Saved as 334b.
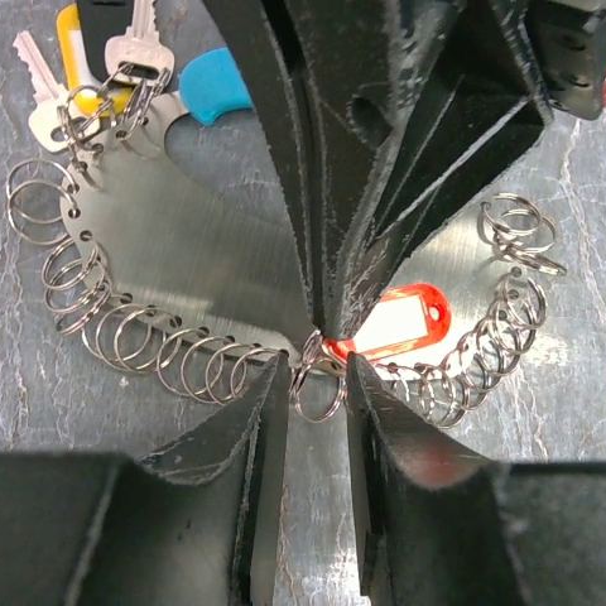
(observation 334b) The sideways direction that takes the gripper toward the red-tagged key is right.
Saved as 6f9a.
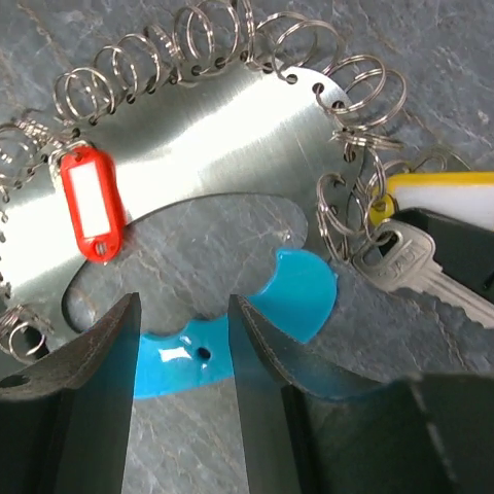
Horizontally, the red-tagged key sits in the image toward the left.
